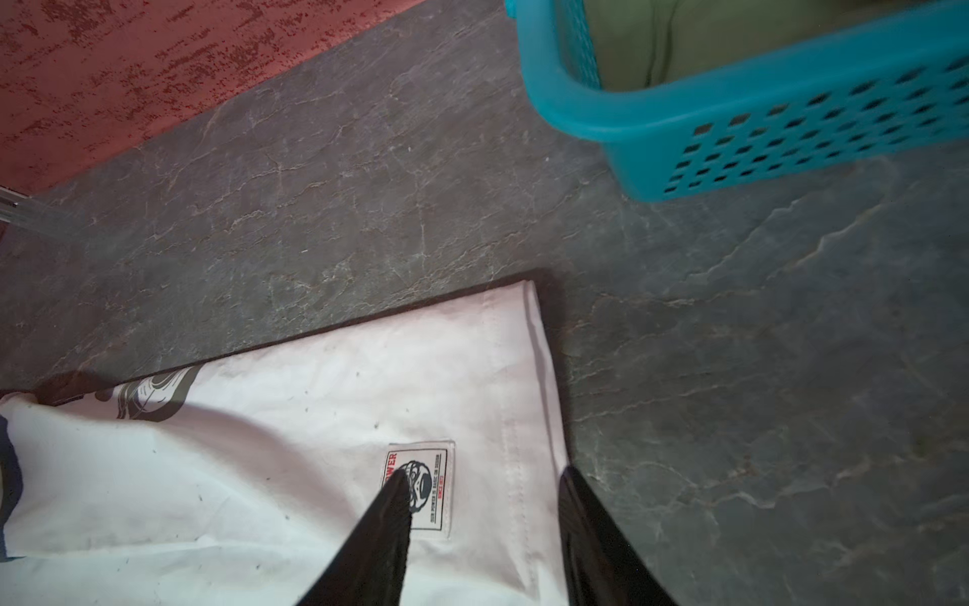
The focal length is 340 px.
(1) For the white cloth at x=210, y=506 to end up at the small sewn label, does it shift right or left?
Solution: Right.
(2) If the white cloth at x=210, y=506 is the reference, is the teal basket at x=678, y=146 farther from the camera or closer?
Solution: Closer.
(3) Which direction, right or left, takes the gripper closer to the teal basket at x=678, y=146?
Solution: Right.
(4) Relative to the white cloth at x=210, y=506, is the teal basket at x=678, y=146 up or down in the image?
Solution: Up.
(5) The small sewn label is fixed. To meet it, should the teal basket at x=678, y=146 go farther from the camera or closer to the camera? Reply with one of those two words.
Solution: Farther.
